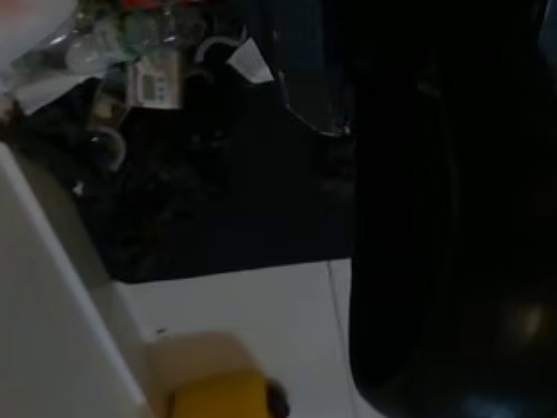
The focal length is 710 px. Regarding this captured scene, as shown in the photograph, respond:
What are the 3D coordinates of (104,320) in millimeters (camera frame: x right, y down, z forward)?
(-259, 166, 1107)

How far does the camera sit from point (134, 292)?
1193 millimetres

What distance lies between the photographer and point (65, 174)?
95.1 centimetres

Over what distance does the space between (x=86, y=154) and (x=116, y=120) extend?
0.234 feet

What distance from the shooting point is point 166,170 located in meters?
0.900

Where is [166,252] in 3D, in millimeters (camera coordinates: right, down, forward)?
(-170, 66, 1131)

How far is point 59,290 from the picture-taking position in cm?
100.3

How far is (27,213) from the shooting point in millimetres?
944

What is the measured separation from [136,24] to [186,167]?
18.4cm

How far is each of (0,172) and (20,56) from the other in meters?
0.172

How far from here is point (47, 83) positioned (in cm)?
84.4

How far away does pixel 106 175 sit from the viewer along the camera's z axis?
97.4cm

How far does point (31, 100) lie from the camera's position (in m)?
0.851

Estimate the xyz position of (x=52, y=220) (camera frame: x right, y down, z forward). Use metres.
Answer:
(-0.297, 0.014, 0.981)

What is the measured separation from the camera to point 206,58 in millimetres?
882
